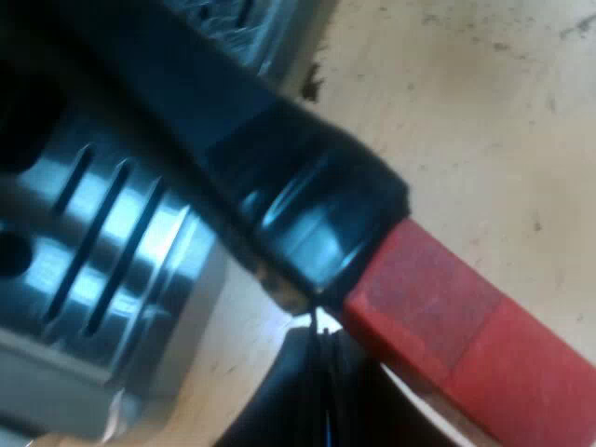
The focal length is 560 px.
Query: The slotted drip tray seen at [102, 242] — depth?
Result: 22.2 cm
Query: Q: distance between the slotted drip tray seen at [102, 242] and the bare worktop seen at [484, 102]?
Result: 22.7 cm
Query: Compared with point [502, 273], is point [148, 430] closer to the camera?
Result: Yes
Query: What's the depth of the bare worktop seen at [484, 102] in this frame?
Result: 33.0 cm
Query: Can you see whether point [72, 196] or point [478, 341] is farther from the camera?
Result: Point [72, 196]
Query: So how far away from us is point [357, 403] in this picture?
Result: 8.5 cm
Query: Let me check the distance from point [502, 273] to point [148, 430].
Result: 19.7 cm
